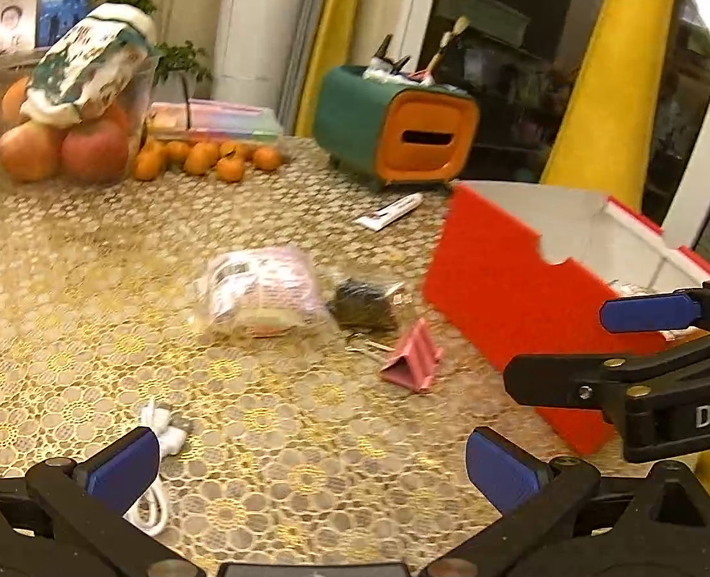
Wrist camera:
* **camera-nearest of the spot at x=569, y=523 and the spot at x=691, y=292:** The spot at x=569, y=523.
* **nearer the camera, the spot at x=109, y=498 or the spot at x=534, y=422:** The spot at x=109, y=498.
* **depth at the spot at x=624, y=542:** 5.8 cm.
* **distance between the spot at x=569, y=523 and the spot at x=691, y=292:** 19.0 cm.
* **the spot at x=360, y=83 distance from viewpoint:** 57.5 cm.
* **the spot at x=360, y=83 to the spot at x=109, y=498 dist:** 57.8 cm.
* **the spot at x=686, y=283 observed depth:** 44.8 cm.
